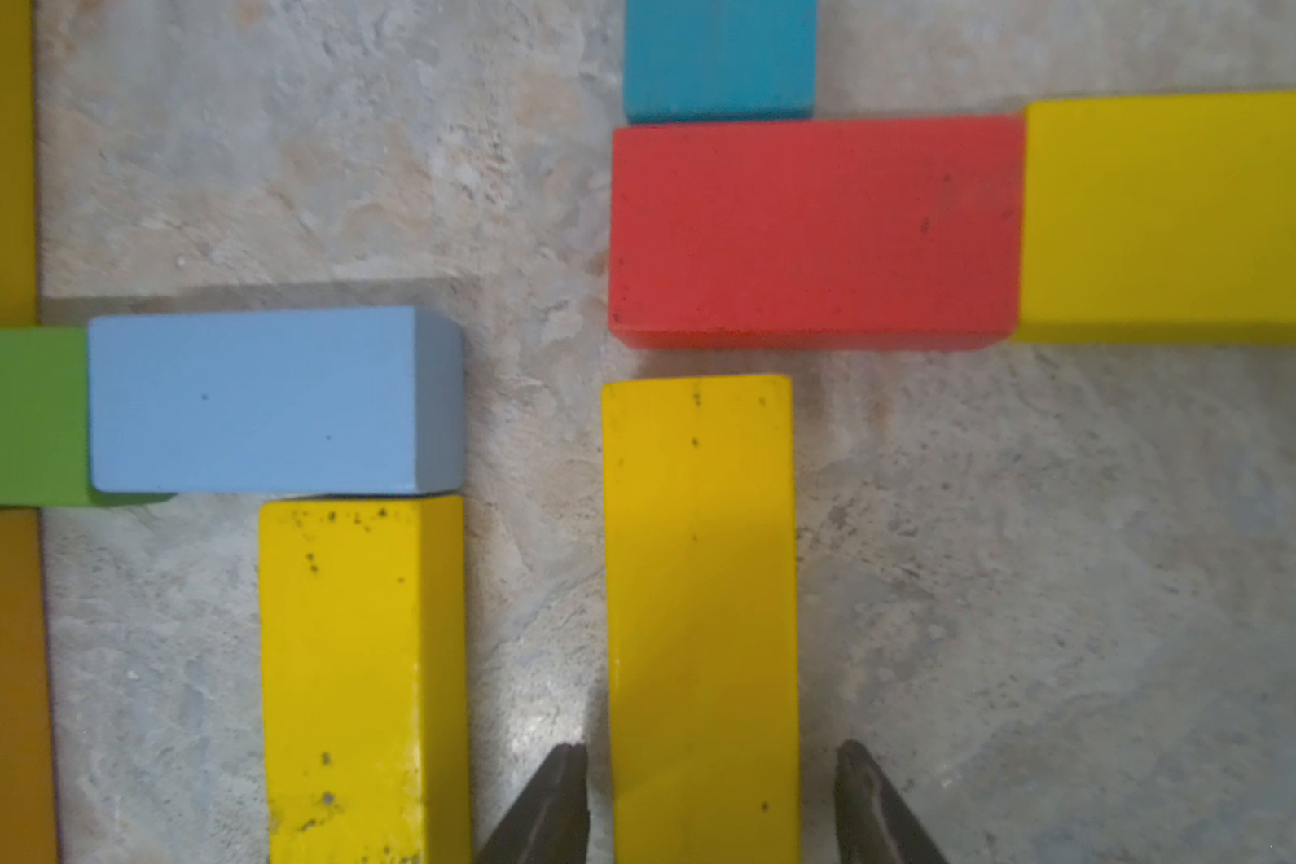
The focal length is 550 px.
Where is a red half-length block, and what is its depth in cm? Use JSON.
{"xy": [810, 234], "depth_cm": 8.3}
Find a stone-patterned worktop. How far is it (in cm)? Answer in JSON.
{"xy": [1132, 612], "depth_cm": 9.2}
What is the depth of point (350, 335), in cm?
9.1
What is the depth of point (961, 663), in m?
0.095
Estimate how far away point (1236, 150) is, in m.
0.077
